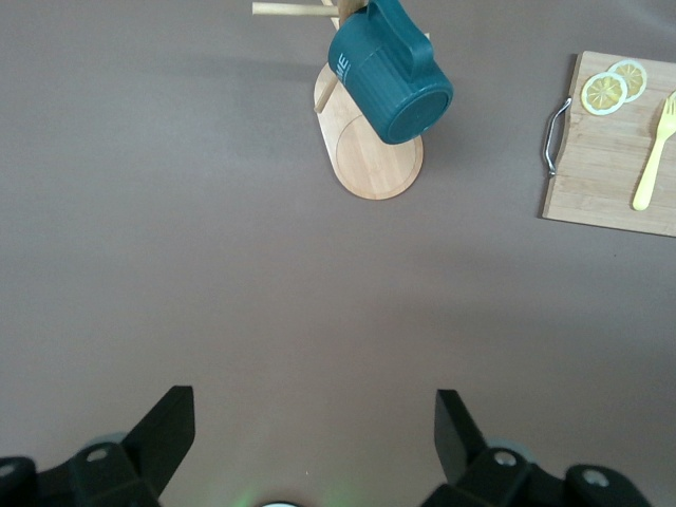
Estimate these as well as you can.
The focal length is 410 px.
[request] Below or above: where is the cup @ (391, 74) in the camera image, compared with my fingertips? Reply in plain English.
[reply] The cup @ (391, 74) appears above the fingertips in the camera image.
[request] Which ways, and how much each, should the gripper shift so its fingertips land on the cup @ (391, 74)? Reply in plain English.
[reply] Move the gripper 5.1 centimetres right, 19.8 centimetres up and 19.0 centimetres forward.
